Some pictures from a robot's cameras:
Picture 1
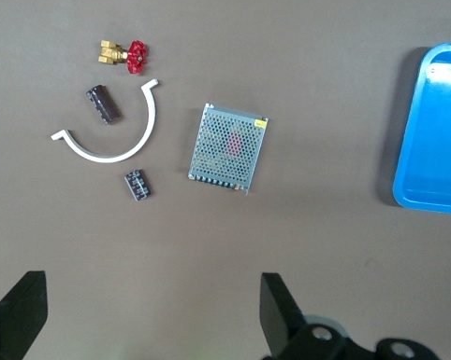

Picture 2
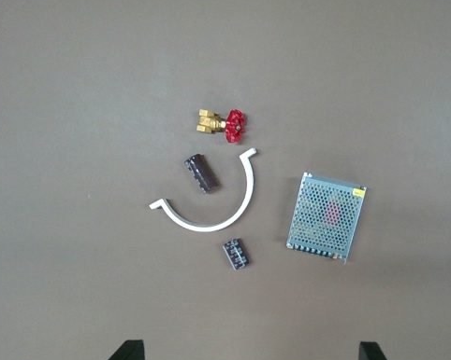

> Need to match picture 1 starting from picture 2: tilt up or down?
down
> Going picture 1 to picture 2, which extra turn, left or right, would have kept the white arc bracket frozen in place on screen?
right
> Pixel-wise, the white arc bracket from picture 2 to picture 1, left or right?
left
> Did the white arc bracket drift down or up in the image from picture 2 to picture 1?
up
